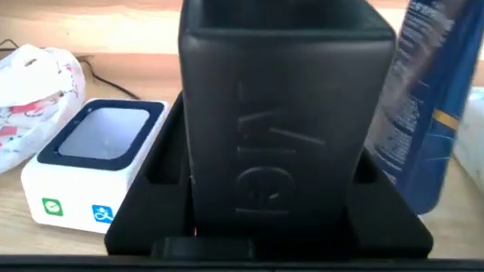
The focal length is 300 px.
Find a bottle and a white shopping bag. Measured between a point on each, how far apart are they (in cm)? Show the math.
Bottle: pixel (287, 40), depth ≈ 4.9 cm
White shopping bag: pixel (3, 107), depth ≈ 43.9 cm
Offset in the image plane ≈ 33.8 cm
Depth offset = 43.9 - 4.9 = 39.0 cm
Total distance = √(offset in the image plane² + depth offset²) = √(33.8² + 39.0²) = 51.6 cm
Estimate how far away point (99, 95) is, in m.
0.480
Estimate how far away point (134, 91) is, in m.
0.478
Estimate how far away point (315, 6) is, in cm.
5.6
